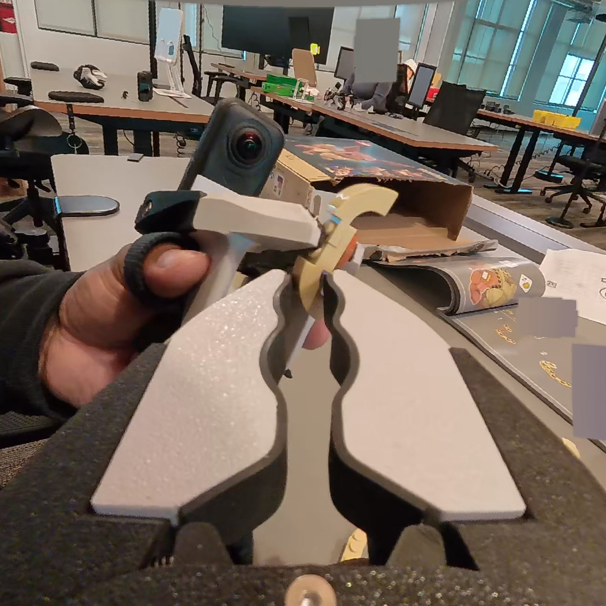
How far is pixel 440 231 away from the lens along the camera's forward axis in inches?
25.13

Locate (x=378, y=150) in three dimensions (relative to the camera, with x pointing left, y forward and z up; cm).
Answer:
(-13.3, 75.2, 26.7)

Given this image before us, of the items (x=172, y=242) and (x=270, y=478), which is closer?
(x=270, y=478)

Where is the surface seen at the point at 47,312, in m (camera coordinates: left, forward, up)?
(0.133, 0.228, -0.005)

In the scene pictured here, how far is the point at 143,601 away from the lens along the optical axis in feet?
0.162

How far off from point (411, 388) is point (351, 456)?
0.021 meters

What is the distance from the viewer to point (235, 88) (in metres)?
4.744

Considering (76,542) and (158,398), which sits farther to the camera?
(158,398)

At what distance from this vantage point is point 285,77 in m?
3.944

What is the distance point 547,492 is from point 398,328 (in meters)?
0.044

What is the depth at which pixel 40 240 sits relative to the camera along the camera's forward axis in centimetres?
52.8

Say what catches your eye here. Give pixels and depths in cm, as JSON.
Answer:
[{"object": "booklet", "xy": [484, 285], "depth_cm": 41.1}]

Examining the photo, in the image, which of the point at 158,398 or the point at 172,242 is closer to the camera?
the point at 158,398

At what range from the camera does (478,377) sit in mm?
87

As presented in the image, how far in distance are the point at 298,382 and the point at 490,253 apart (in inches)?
16.05

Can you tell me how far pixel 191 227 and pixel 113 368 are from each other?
0.095 meters

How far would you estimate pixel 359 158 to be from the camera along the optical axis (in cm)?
64.8

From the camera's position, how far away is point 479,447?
73 millimetres
